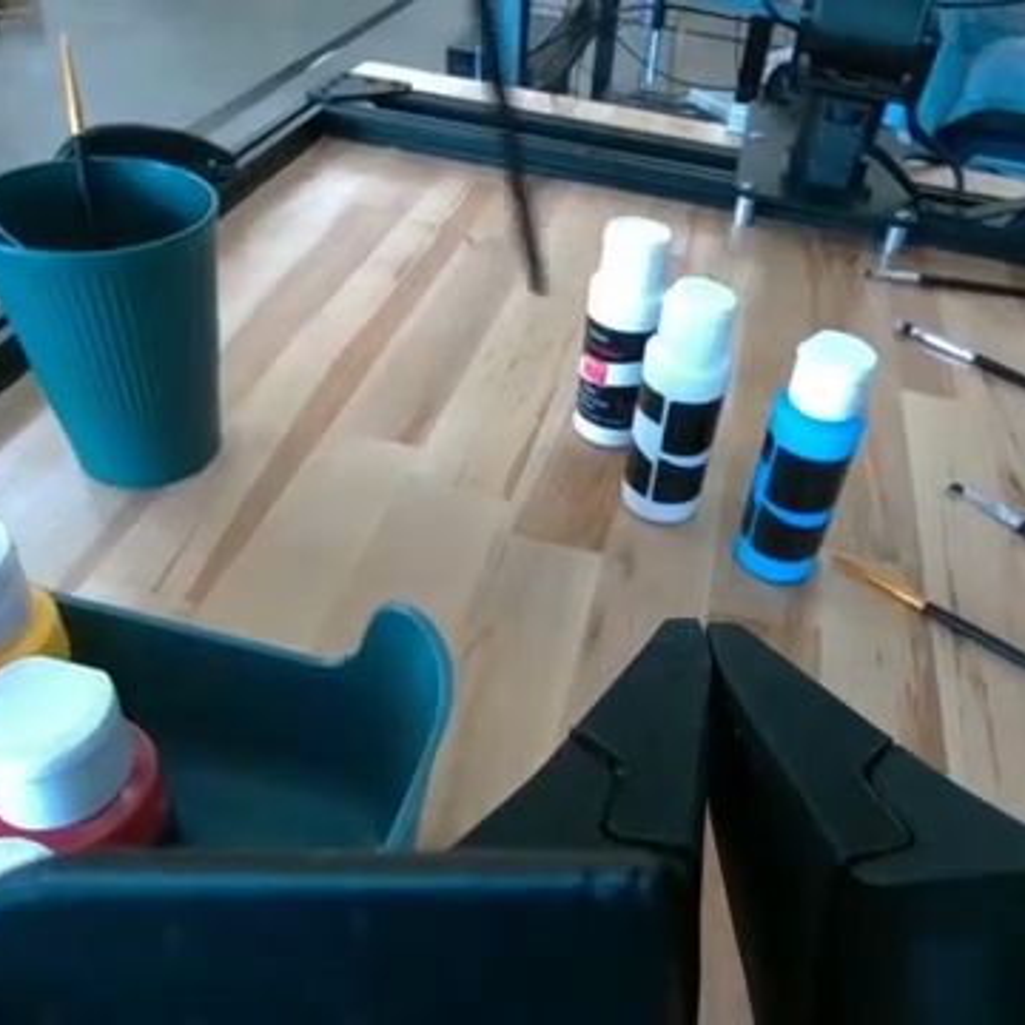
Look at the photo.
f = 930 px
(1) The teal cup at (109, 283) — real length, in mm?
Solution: 120 millimetres
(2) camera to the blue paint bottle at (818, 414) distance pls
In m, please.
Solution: 0.322 metres
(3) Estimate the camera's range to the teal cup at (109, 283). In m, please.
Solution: 0.299 metres
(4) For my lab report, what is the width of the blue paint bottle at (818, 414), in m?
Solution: 0.032 metres
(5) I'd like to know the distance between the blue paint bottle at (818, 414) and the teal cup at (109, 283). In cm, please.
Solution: 24.1 centimetres
